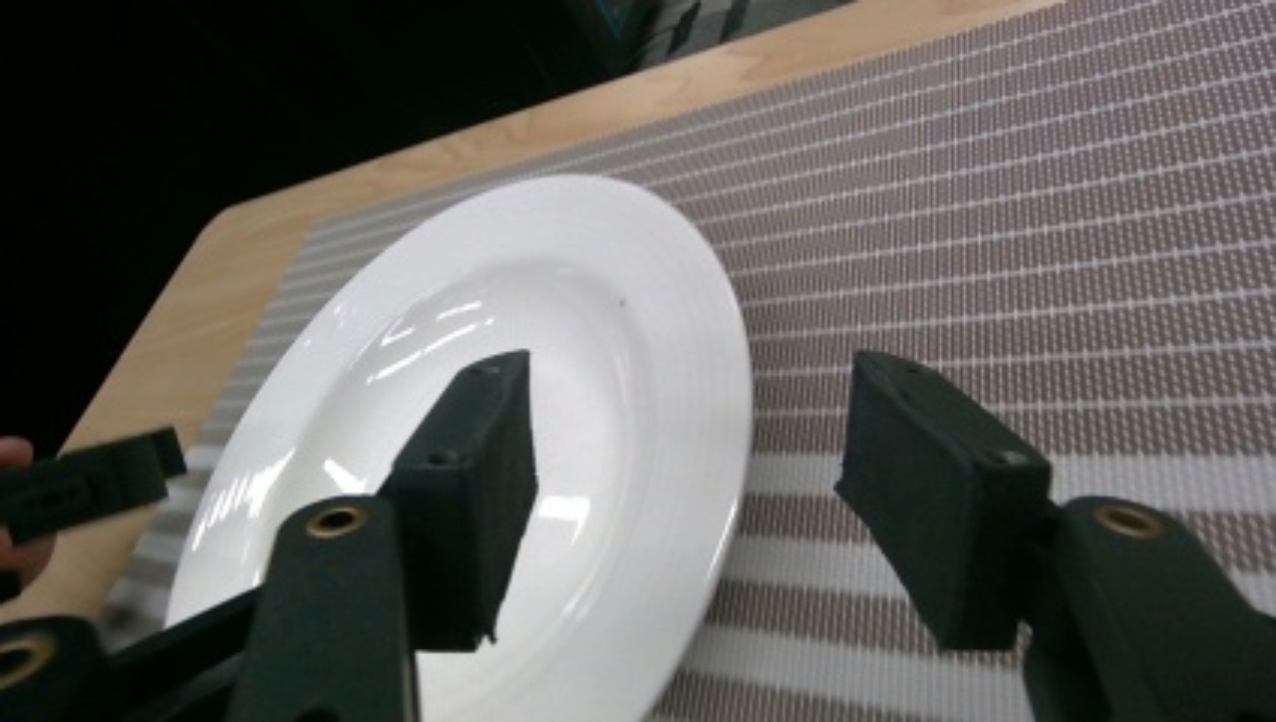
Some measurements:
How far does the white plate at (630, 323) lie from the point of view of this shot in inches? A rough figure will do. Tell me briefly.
Somewhere near 7 inches.

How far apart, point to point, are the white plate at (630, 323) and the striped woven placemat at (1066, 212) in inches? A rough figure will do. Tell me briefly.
~5 inches

